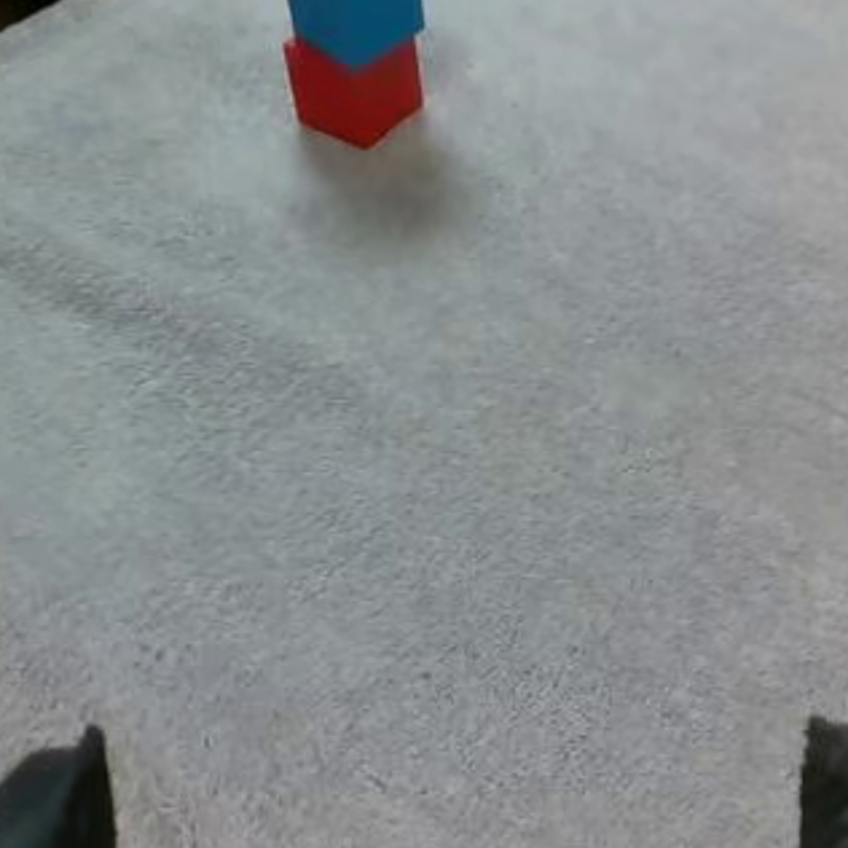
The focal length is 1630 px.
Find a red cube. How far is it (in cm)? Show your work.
Position in the image: (342, 103)
Endpoints: (292, 91), (421, 94)
Apparent size = √((421 - 292)² + (94 - 91)²) = 129 px
True size ≈ 5.4 cm
Depth = focal length × true size / apparent size = 1630 × 5.4 / 129 = 68.2 cm
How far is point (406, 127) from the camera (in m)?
0.683
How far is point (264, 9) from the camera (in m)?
0.762
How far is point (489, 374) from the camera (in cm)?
57.3
